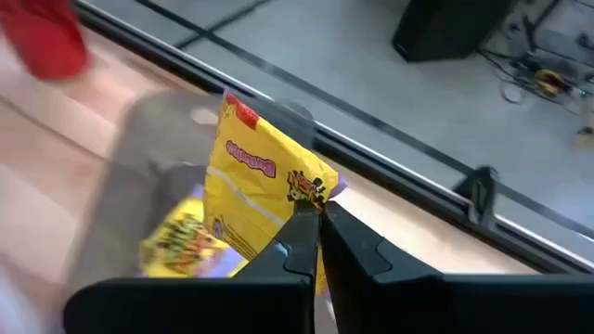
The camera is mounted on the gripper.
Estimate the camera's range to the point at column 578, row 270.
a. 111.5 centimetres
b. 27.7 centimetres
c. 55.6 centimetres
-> b.
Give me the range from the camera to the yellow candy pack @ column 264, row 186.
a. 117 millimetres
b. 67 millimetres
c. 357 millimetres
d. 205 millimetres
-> a.
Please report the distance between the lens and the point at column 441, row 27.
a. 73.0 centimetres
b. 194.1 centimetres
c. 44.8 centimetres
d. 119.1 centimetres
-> b.
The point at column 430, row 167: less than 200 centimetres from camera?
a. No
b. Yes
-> b.
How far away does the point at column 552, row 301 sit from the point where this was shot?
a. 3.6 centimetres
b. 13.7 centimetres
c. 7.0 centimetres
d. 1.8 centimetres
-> a.
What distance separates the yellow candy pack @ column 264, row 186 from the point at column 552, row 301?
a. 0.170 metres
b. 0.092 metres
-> b.
